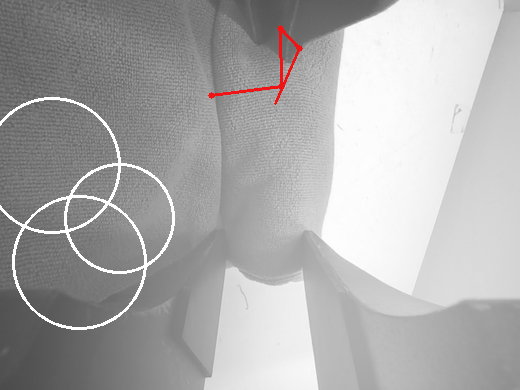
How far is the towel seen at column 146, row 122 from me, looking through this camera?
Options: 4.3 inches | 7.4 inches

4.3 inches

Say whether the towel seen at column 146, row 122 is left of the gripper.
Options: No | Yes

Yes

